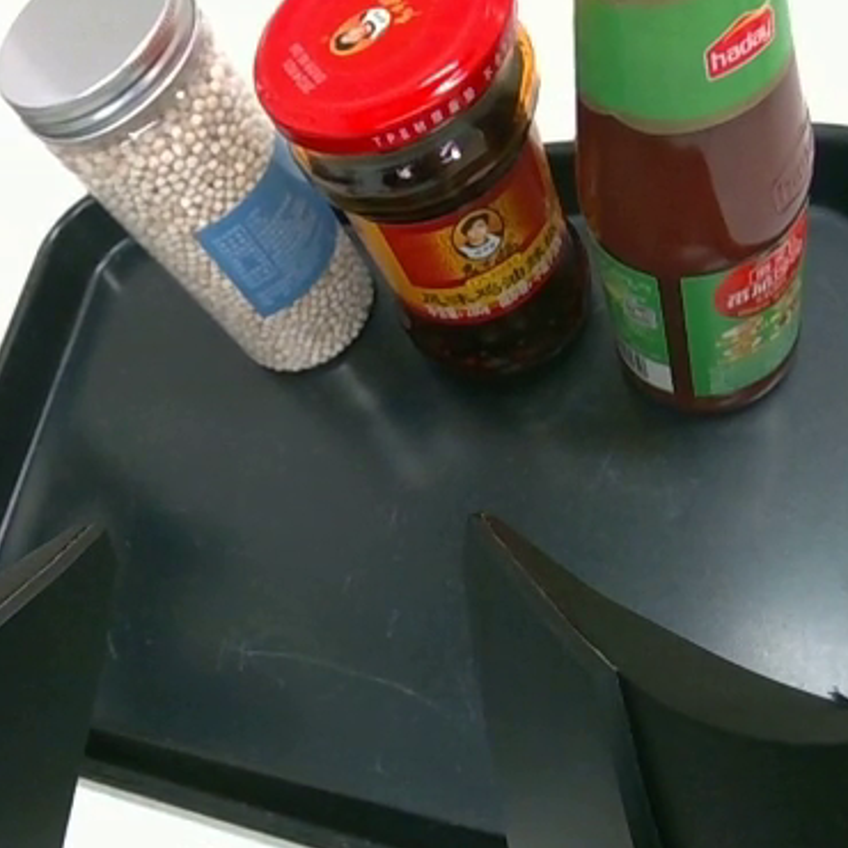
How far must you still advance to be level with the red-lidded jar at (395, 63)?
Looking down the gripper's axis, the fingertips are behind the red-lidded jar at (395, 63) by 0.11 metres.

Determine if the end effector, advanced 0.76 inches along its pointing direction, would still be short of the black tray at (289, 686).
yes

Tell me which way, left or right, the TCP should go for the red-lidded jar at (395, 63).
With the gripper as reference, the red-lidded jar at (395, 63) sits to the right.

